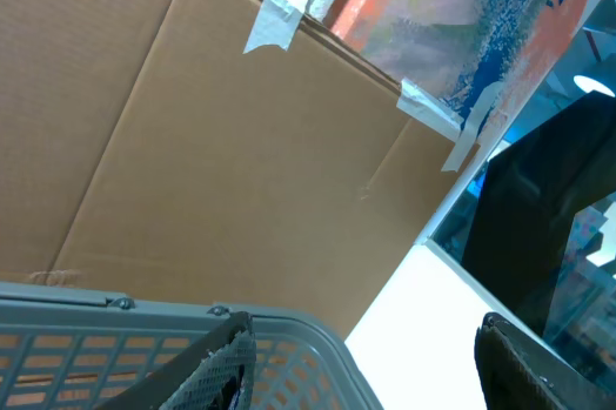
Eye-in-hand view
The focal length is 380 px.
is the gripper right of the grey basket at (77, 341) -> Yes.
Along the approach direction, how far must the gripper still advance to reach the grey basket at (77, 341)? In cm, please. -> The grey basket at (77, 341): 17.6 cm.
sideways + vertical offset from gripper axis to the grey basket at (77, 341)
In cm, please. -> Move the gripper 25.6 cm to the left and 19.1 cm down.
